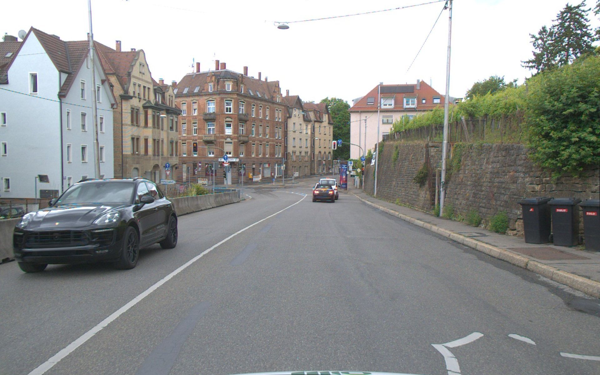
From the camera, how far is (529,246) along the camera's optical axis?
11.7 metres

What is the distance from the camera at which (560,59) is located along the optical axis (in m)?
13.1

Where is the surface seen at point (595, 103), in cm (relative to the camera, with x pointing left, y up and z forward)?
(-673, 179, 1170)

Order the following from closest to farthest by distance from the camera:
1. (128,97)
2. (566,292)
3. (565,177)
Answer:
(566,292), (565,177), (128,97)

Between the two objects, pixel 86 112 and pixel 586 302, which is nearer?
pixel 586 302

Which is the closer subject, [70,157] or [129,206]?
[129,206]

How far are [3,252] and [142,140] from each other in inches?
2080

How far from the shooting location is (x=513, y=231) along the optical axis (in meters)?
14.1

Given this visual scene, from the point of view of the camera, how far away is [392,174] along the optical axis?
1593 inches

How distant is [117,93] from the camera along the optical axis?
56.8m

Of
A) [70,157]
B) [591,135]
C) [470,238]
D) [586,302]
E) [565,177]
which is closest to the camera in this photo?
[586,302]

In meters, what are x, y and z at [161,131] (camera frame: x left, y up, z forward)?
(18.41, 6.49, 64.66)

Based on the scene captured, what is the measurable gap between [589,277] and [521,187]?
6305mm

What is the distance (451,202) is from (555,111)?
7.96 metres

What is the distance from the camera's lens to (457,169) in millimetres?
20510

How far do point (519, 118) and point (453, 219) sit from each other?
5.34 m

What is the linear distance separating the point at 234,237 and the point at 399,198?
70.3 feet

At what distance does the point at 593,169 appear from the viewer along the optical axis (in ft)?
39.3

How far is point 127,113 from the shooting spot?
57.0m

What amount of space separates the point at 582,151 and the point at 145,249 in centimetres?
983

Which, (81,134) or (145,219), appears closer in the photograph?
(145,219)

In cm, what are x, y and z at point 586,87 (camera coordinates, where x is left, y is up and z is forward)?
(-658, 215, 1180)

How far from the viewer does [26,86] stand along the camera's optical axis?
4358 cm
